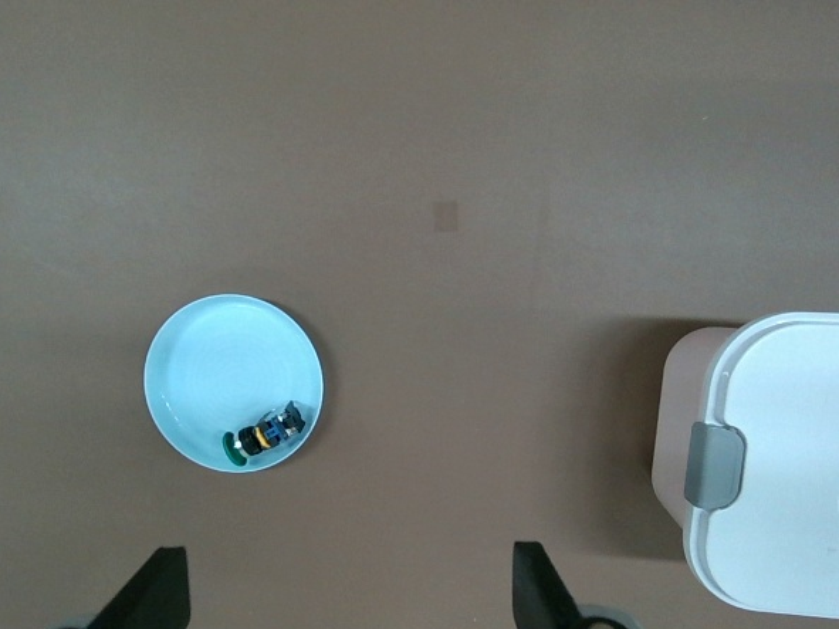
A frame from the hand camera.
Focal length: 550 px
What's the image-vertical offset of the blue plate located at (215, 368) from the gripper's line in the wrist camera in cm? Reply in plain English.
Looks like 0.3 cm up.
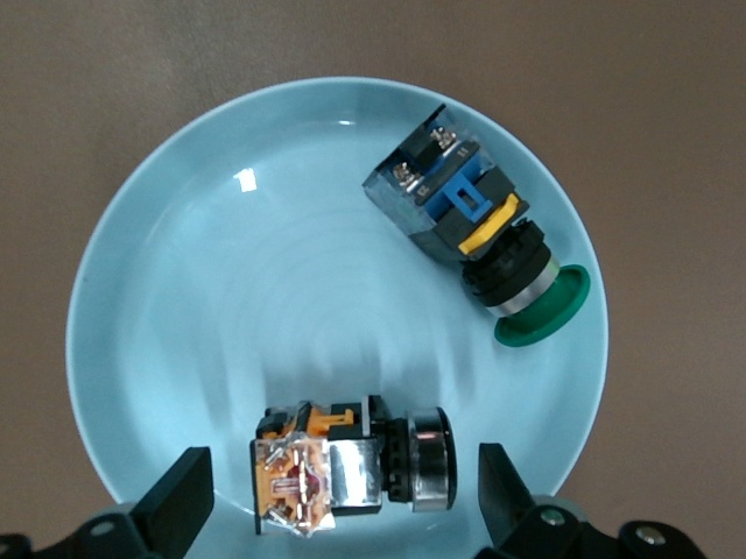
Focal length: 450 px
What's the image-vertical offset of the green-capped switch located at (466, 239) from the gripper's line in the wrist camera in cm? Reply in plain English.
Looks like 7.8 cm up.
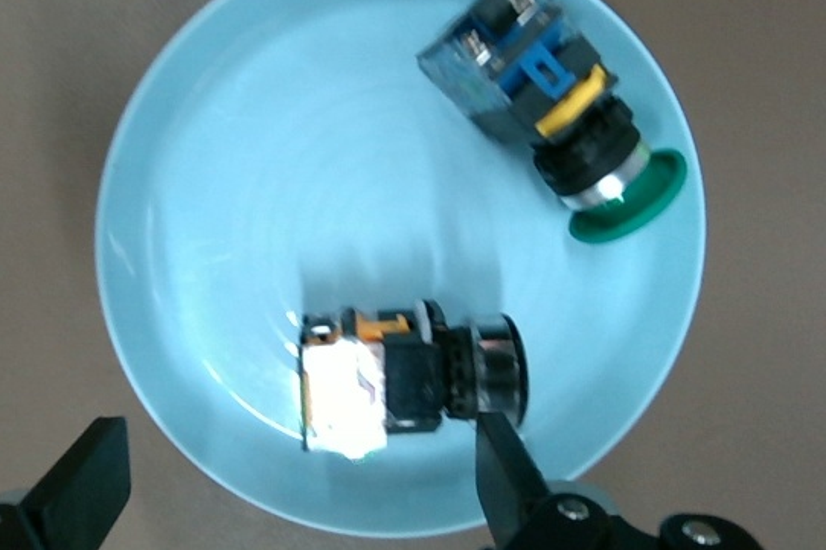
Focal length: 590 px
What's the image-vertical offset of the orange switch located at (409, 378) from the gripper's line in the wrist camera in cm? Reply in plain English.
Looks like 1.1 cm up.
